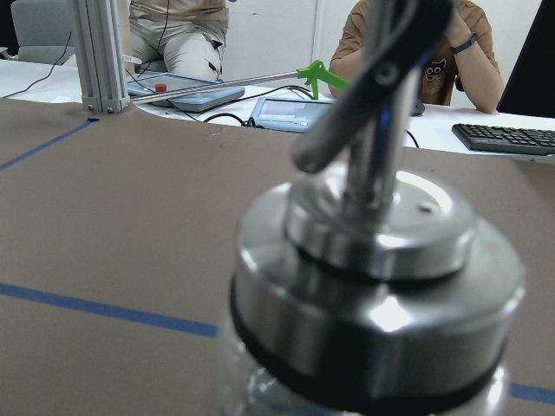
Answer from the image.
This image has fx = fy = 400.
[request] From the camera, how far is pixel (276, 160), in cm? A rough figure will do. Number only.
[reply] 52
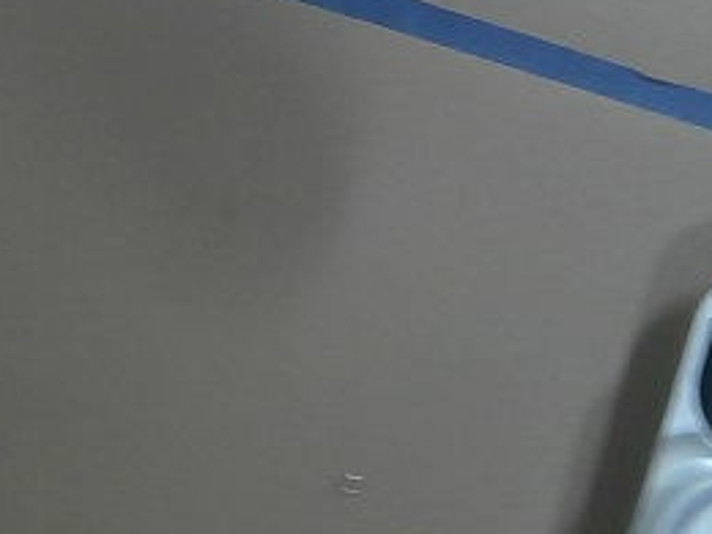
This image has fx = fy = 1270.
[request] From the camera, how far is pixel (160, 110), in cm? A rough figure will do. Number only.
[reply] 32
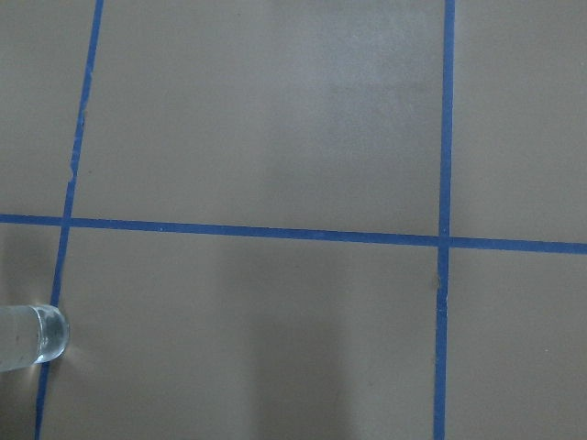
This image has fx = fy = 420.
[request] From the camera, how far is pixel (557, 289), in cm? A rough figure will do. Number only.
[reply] 39
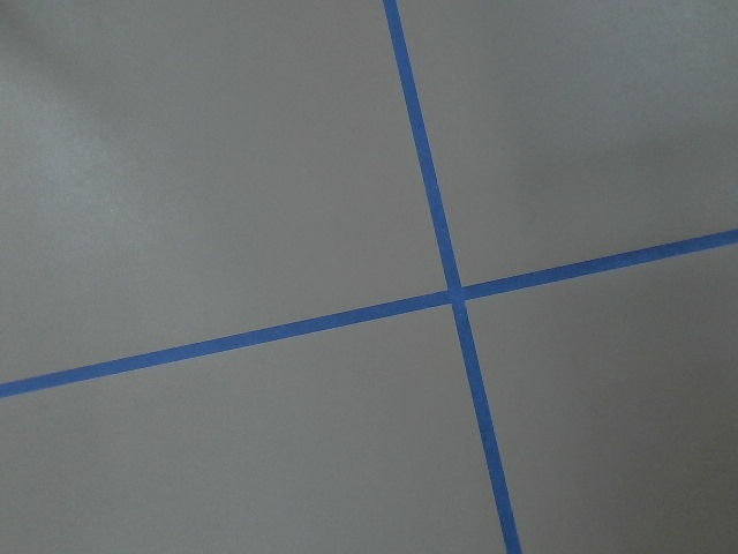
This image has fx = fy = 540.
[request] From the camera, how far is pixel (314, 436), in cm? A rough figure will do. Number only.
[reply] 38
